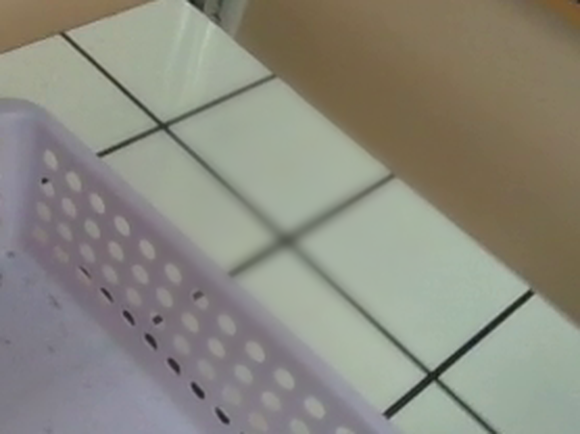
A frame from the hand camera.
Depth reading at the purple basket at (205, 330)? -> 31.4 centimeters
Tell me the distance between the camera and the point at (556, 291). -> 51.9 centimeters
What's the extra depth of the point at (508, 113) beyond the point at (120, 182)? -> 18.6 centimeters
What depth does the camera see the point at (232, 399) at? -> 32.1 centimeters
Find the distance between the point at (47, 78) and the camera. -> 46.8 centimeters
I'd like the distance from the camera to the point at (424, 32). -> 51.9 centimeters
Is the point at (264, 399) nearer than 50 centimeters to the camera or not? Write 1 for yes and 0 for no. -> 1
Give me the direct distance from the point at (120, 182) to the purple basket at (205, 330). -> 6.6 centimeters
